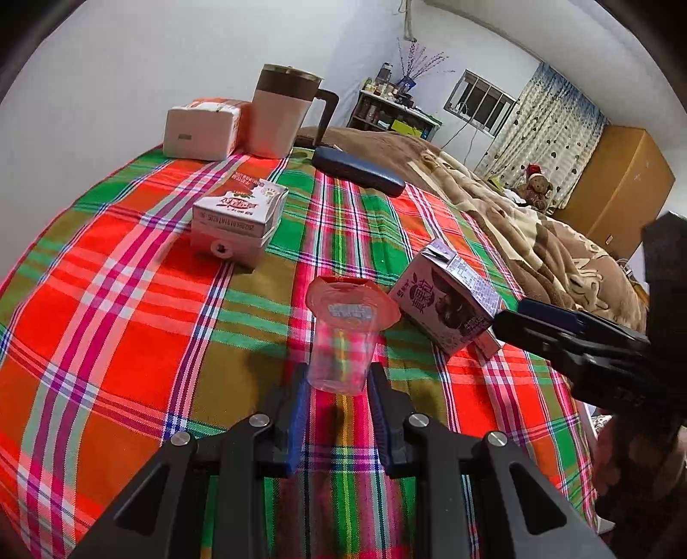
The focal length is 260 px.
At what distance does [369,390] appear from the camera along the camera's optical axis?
0.11 m

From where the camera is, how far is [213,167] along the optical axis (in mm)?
252

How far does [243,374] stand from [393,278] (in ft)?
0.49

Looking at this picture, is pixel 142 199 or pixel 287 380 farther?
pixel 142 199

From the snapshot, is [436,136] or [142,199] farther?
[436,136]

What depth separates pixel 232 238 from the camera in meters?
0.15

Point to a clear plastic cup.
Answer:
(341,339)

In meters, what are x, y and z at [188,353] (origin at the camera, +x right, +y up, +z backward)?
(-0.078, -0.027, -0.118)

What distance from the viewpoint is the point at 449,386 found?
0.556ft

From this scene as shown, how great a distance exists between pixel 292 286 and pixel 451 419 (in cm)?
14.0

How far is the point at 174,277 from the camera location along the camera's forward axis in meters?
0.14

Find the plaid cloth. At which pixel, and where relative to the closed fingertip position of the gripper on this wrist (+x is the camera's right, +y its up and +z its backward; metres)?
[128,310], offset (-0.121, 0.030, 0.015)

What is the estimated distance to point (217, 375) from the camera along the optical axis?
0.12 meters

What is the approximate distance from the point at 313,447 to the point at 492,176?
8.953ft

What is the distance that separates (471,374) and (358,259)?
134 mm

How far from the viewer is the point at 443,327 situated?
175 millimetres

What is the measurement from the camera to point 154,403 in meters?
0.09

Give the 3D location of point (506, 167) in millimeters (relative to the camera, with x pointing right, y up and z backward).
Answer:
(1581, 1284, -1929)

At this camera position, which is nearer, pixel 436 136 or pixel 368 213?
pixel 368 213
